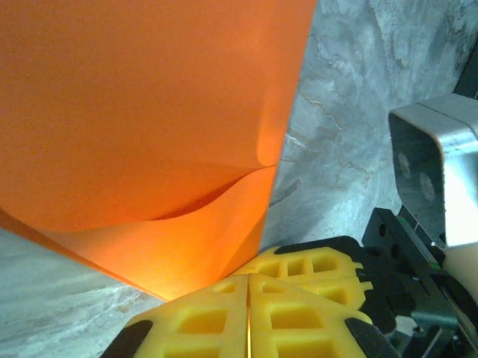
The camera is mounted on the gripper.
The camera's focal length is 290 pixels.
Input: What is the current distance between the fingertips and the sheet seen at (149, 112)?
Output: 61 mm
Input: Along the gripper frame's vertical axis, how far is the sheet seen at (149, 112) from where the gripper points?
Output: up: 54 mm
